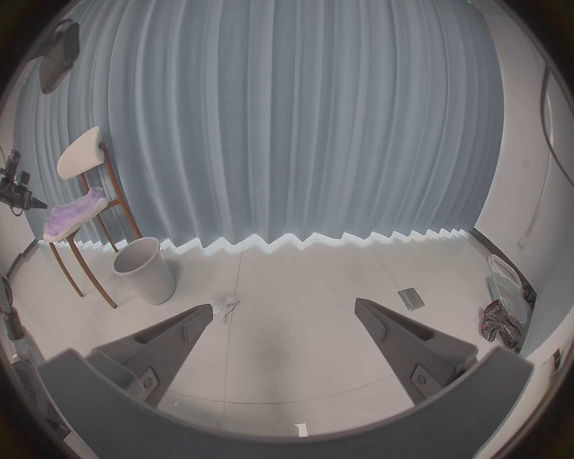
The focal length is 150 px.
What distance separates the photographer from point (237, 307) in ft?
1.932

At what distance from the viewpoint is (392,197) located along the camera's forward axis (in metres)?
0.827

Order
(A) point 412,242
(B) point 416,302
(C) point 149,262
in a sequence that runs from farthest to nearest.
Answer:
(A) point 412,242 > (B) point 416,302 > (C) point 149,262

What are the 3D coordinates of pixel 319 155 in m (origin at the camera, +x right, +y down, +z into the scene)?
(0.153, -0.350, 0.676)

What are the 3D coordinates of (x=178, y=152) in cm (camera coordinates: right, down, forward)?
(-50.4, -36.4, 58.6)

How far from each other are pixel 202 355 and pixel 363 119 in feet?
3.773

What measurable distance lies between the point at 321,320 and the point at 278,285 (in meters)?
0.247

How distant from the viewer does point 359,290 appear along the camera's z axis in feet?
2.176

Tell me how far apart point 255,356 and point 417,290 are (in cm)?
81.2

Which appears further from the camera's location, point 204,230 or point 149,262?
point 204,230

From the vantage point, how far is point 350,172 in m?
0.720

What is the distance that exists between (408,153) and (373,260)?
2.113 ft

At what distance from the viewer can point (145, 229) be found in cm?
74.0

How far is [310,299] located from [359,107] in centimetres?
87.7

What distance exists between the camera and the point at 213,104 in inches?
19.02

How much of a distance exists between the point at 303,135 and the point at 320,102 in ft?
0.538

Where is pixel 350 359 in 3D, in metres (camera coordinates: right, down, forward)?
(0.220, 0.442, 0.415)

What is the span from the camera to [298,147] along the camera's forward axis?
0.675 m

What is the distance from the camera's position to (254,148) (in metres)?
0.654

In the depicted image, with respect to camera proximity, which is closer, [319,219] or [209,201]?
[209,201]

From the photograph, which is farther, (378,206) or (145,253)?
(378,206)

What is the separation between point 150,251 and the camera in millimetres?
584

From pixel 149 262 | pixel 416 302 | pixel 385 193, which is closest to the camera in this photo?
pixel 149 262
